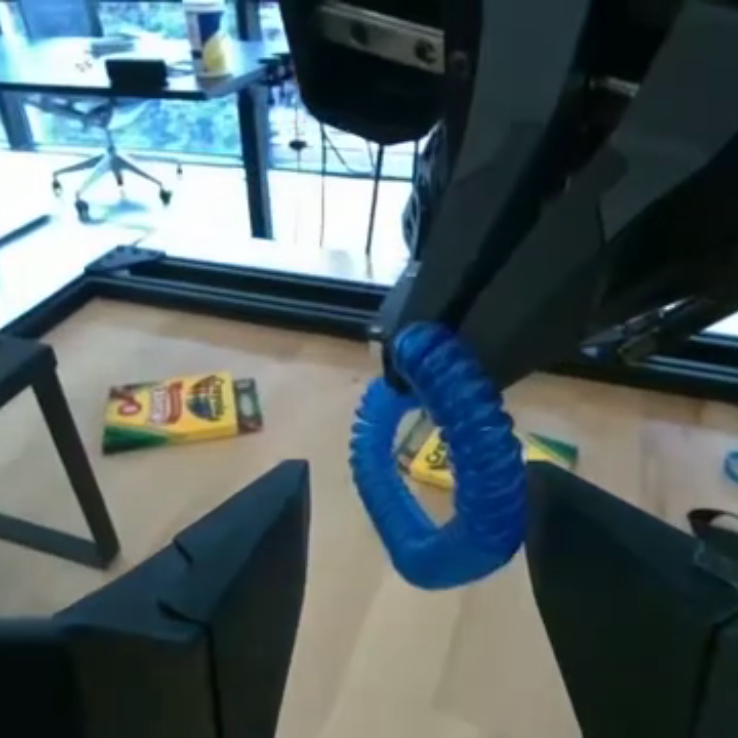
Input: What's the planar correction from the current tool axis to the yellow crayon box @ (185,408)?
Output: 13.9 cm left, 14.1 cm down
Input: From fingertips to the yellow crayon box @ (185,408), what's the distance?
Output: Approximately 42.0 cm
